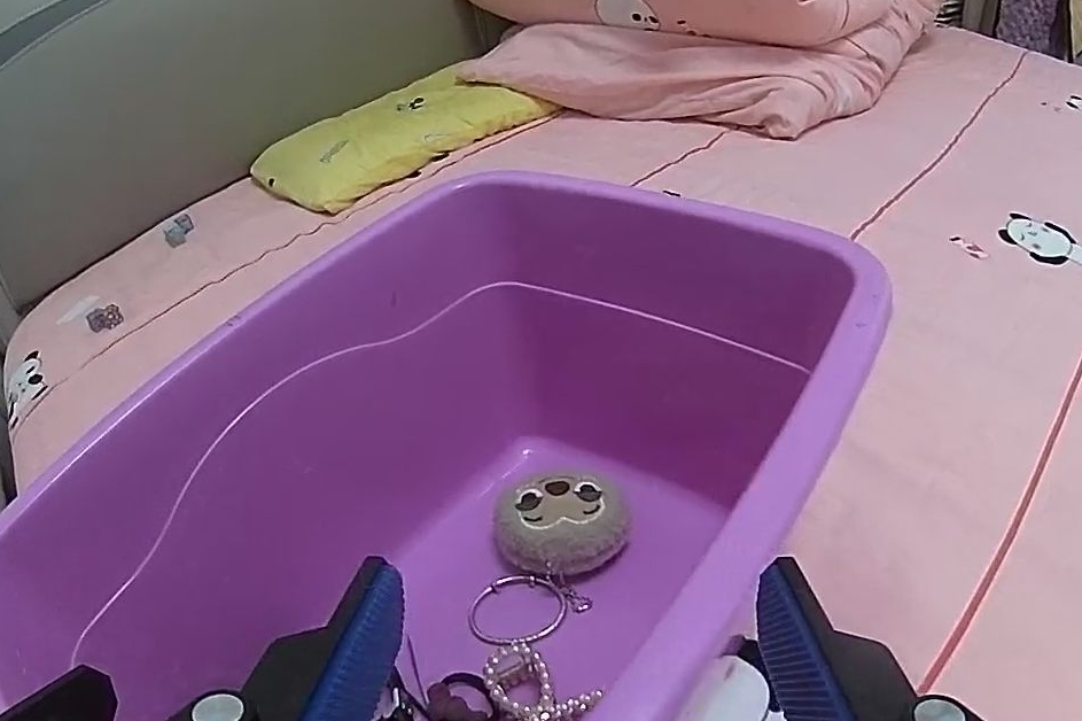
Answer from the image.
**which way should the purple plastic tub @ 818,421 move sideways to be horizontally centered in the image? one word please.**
Left

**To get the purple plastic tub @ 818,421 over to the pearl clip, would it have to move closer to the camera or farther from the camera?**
Farther

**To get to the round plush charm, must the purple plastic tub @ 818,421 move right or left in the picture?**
Left

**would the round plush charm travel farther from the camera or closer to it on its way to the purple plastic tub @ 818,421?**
Closer

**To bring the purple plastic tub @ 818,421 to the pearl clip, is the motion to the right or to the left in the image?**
Left

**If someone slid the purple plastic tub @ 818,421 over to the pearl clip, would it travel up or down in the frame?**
Down

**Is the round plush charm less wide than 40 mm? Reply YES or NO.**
NO

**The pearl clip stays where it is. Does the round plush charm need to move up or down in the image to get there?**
Down

